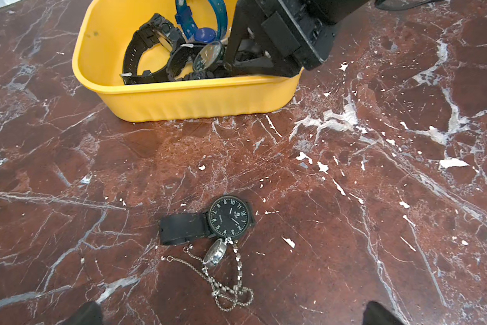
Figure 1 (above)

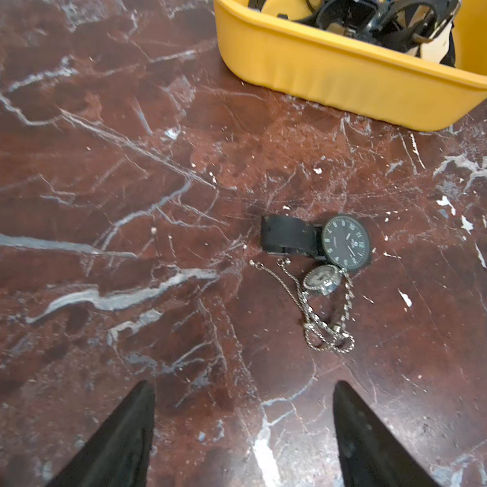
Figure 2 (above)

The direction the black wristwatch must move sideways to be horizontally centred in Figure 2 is left.
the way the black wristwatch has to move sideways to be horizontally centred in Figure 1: right.
